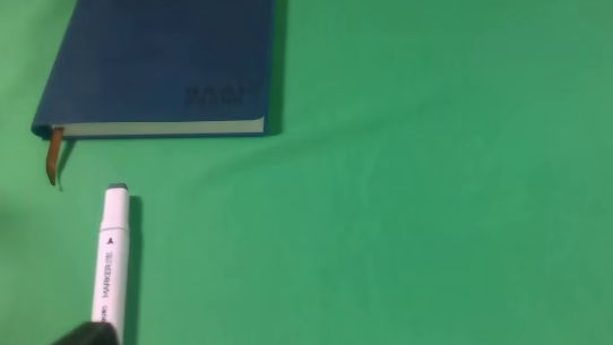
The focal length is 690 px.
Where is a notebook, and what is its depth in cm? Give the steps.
Position in the image: (164, 54)
Edge pixels: (62, 42), (271, 38)
Span in the image = sqrt((271 - 62)^2 + (42 - 38)^2) = 209 px
Actual span: about 15.6 cm
Distance from the camera = focal length * actual span / span in the image = 690 * 15.6 / 209 = 51.5 cm
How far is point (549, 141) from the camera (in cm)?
48.7
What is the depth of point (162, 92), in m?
0.488
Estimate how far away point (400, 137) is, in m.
0.488
